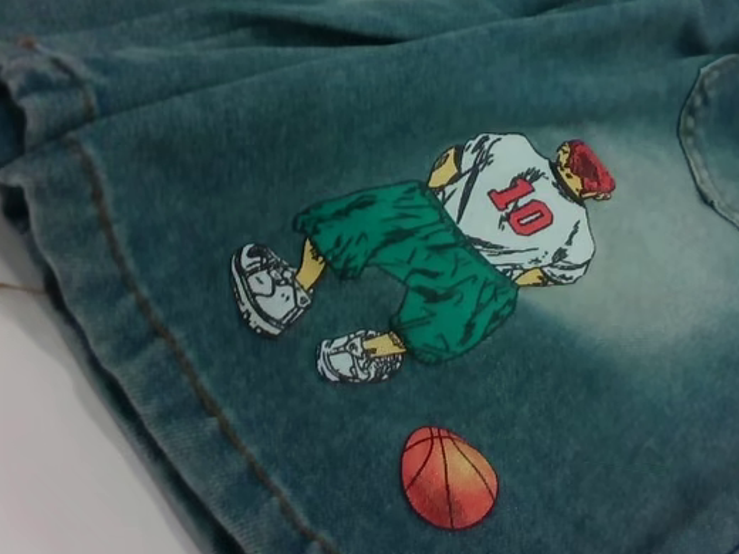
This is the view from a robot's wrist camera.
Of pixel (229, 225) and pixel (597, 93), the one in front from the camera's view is pixel (229, 225).
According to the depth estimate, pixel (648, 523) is 24 cm from the camera.
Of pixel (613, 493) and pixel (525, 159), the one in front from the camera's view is pixel (613, 493).
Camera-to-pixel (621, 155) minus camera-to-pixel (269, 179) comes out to 9 cm.
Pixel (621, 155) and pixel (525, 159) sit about 5 cm from each other.
